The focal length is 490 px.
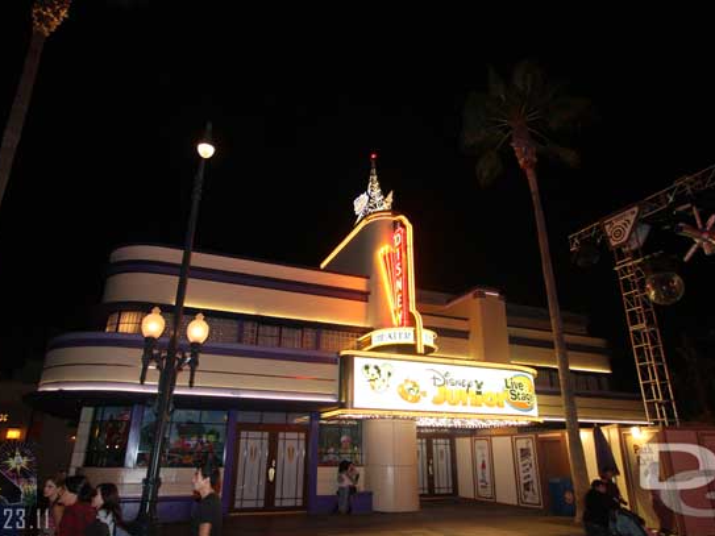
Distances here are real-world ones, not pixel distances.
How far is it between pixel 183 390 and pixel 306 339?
17.2 ft

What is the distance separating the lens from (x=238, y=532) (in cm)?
1352

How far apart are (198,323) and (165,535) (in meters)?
6.40

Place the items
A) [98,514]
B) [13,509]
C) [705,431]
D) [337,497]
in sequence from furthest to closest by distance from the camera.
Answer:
[337,497]
[705,431]
[13,509]
[98,514]

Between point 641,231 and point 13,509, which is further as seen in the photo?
point 641,231

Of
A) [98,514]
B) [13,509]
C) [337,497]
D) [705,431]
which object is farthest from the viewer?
[337,497]

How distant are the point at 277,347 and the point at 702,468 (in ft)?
46.1

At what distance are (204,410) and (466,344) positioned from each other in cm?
1208

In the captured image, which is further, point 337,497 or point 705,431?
point 337,497

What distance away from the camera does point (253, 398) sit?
55.2 feet

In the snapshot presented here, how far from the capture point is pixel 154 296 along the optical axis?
58.0 feet

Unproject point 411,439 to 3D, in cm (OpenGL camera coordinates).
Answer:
(201, -638, -1825)

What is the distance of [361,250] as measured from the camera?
70.8 ft

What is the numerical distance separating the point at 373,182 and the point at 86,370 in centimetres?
1396

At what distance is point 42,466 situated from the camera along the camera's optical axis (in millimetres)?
27553

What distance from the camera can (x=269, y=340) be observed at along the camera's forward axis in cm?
1904

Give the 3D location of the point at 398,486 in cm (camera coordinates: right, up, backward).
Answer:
(148, -792, -1775)

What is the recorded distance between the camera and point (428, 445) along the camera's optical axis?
23.8 m

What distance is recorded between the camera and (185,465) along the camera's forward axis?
1682cm

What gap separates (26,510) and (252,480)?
10.1 m

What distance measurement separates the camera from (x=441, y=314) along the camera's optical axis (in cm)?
2449

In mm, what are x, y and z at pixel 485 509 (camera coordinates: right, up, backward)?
(5026, -9488, -19278)

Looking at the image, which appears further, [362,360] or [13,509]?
[362,360]
